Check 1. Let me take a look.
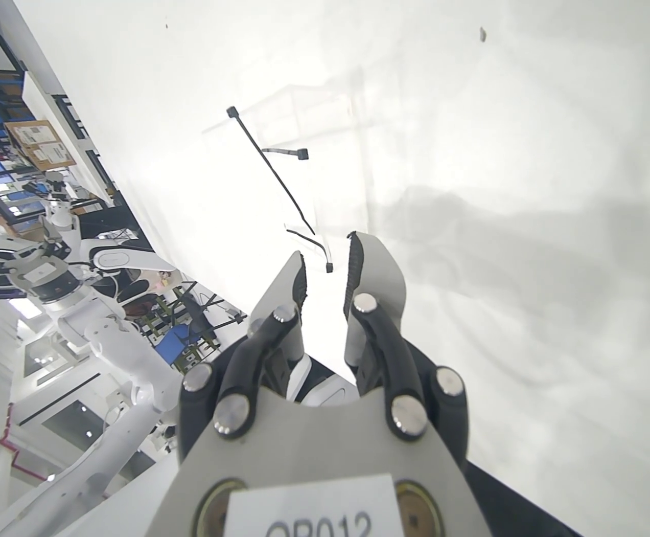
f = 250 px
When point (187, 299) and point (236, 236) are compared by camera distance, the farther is point (187, 299).
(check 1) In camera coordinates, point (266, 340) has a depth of eight centimetres.
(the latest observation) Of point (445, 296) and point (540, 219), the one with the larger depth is point (445, 296).
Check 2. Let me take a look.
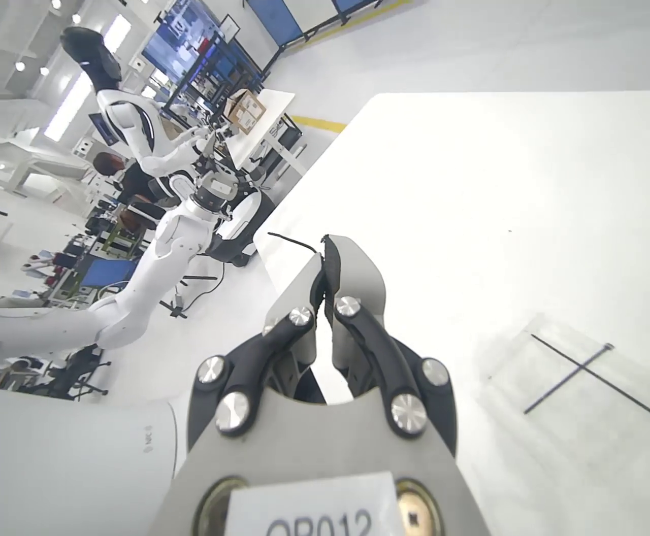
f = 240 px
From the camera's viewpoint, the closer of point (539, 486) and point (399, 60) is point (539, 486).
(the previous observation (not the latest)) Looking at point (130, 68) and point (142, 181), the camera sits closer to point (130, 68).
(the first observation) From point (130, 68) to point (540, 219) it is forty centimetres.
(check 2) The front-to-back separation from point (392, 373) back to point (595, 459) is twelve centimetres.
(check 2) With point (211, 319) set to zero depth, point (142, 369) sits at fifty-five centimetres.
